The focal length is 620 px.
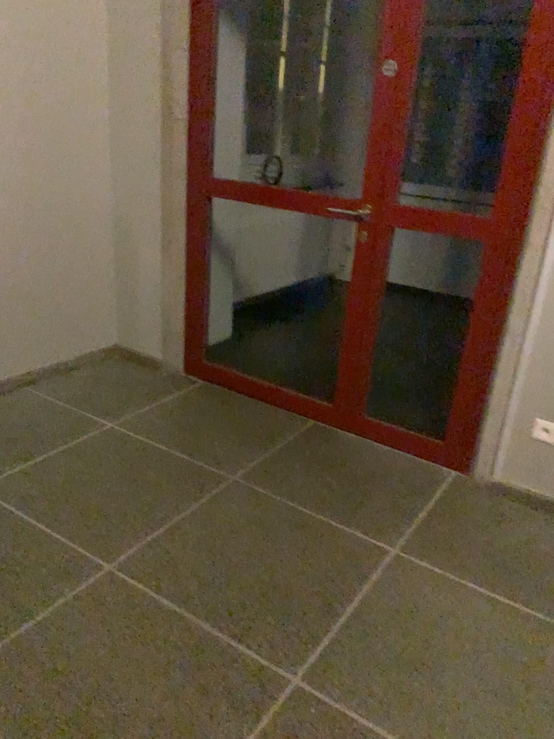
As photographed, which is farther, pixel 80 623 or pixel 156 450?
pixel 156 450

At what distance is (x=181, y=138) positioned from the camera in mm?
2963

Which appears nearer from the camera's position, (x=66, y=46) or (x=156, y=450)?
(x=156, y=450)

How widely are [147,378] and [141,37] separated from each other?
67.9 inches

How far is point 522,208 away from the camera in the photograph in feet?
7.38

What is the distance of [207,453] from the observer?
2.74 m

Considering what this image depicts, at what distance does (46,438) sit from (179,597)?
1.16 m

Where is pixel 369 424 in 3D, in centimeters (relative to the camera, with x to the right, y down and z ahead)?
(44, 30, 291)

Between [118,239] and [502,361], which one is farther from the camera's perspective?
[118,239]

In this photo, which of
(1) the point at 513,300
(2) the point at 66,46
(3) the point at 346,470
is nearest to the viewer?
(1) the point at 513,300

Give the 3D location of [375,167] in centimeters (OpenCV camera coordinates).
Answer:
(41, -80, 253)

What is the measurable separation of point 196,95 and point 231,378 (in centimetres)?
142

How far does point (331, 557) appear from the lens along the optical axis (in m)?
2.13

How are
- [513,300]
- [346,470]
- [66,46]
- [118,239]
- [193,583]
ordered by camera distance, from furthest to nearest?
1. [118,239]
2. [66,46]
3. [346,470]
4. [513,300]
5. [193,583]

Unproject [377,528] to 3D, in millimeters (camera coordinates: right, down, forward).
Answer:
(382, 624, 2305)

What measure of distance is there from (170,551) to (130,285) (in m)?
1.84

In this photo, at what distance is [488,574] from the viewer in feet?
6.93

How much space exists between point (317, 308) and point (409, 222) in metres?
2.35

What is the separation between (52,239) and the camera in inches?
125

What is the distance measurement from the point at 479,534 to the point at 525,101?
158 cm

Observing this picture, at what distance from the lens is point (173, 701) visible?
1.58 meters

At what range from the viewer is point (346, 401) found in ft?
9.47

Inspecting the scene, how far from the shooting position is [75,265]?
11.0 ft
